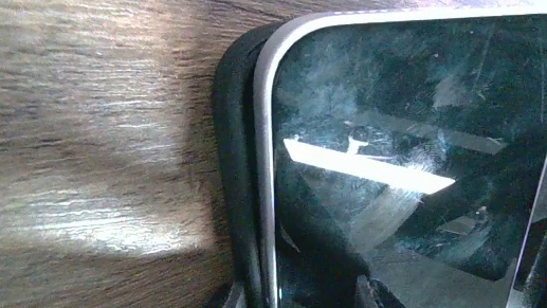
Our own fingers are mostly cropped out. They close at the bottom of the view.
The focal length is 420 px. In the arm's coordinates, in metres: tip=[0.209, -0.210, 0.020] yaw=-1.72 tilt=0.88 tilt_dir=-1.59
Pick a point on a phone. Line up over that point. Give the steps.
Phone: at (405, 122)
Spot straight below the gripper: (298, 304)
Offset right in the picture: about 0.030 m
Offset up in the picture: about 0.039 m
Picture right, in the arm's axes = (cos(yaw), sin(yaw)) = (cos(-1.72), sin(-1.72)) = (-0.149, -0.989)
Picture up, in the arm's axes = (-sin(yaw), cos(yaw)) = (0.989, -0.149)
Move = offset right * picture right + offset up * picture up = 0.030 * (-0.149, -0.989) + 0.039 * (0.989, -0.149) = (0.034, -0.035) m
Target = tip + move = (0.209, -0.210) + (0.034, -0.035) = (0.243, -0.245) m
Length of the move = sqrt(0.034^2 + (-0.035)^2) = 0.049 m
Lined up to begin with (within 0.02 m)? 0.049 >= 0.02, so no
